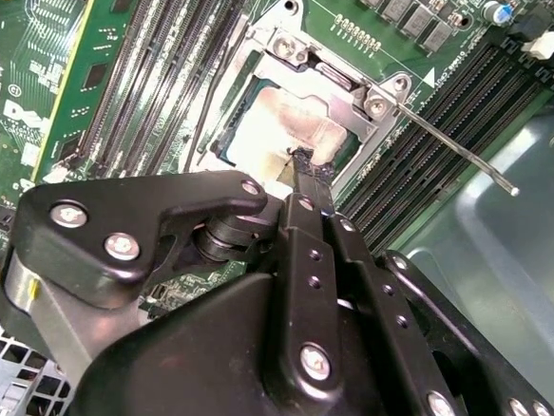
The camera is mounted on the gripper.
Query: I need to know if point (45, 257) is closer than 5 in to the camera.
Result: yes
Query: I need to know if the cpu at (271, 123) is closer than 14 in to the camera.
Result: yes
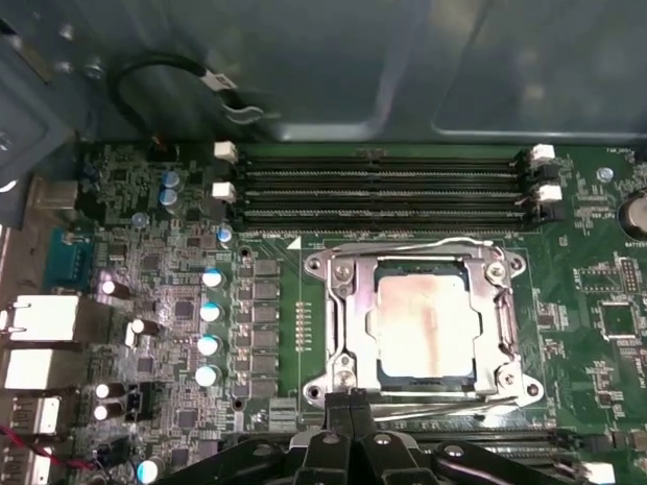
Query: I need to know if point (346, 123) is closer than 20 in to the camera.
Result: yes
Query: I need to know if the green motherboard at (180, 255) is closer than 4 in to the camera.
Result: no
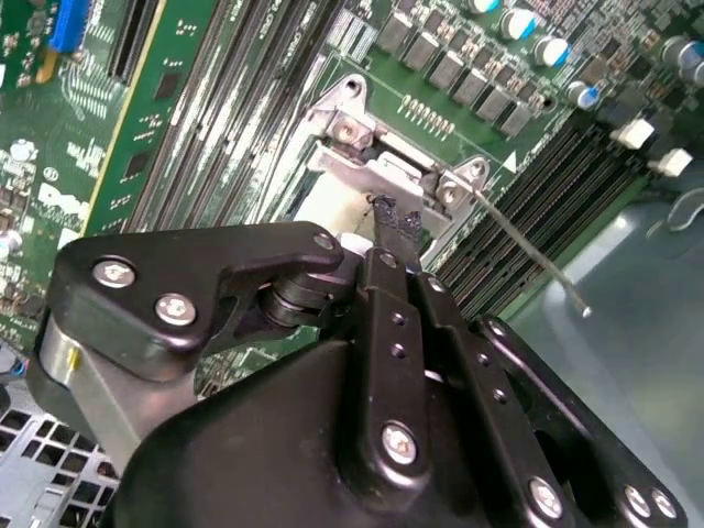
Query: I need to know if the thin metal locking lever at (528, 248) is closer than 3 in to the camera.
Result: no
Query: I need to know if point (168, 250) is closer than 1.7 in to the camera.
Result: no
